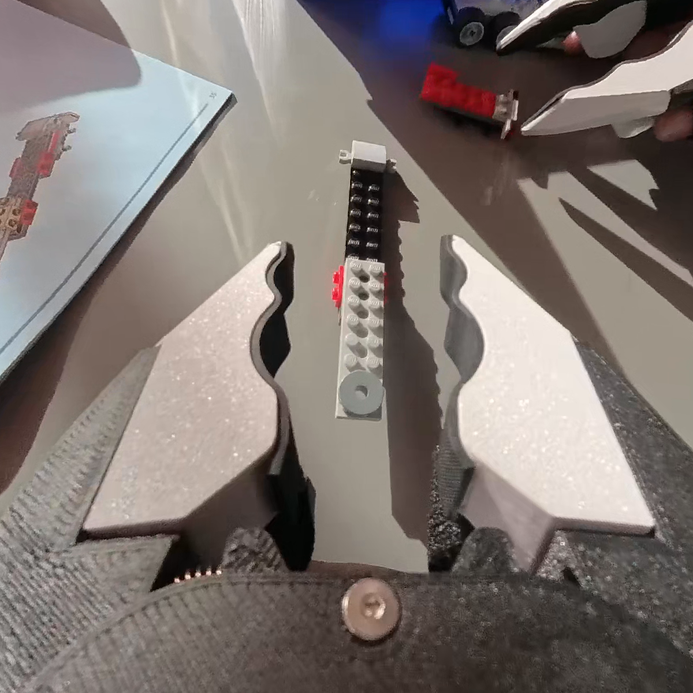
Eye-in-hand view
**At what distance from the camera does the red assembly at (x=466, y=100) appear (inches)? Use a full sentence.**
Seen from the camera, the red assembly at (x=466, y=100) lies at a depth of 9.0 inches.

**Estimate the true distance between the surface at (x=277, y=178) and the surface at (x=265, y=550). Use inches. Use a full sentence.**
From the surface at (x=277, y=178) to the surface at (x=265, y=550) it is 7.1 inches.

**Which object, the surface at (x=13, y=515) or the surface at (x=675, y=6), has more distance to the camera? Use a full sentence.**
Ranking the surface at (x=13, y=515) and the surface at (x=675, y=6) by depth, the farther comes out as the surface at (x=675, y=6).

**How far off is the surface at (x=265, y=550) from whoever took this picture (inches)? Use a full sentence.**
Judging by eye, the surface at (x=265, y=550) is 2.5 inches from the camera.

**What's the additional depth of the surface at (x=359, y=89) compared with the surface at (x=68, y=451) (inches)? Use a full sentence.**
The range offset of the surface at (x=359, y=89) beyond the surface at (x=68, y=451) is 6.3 inches.

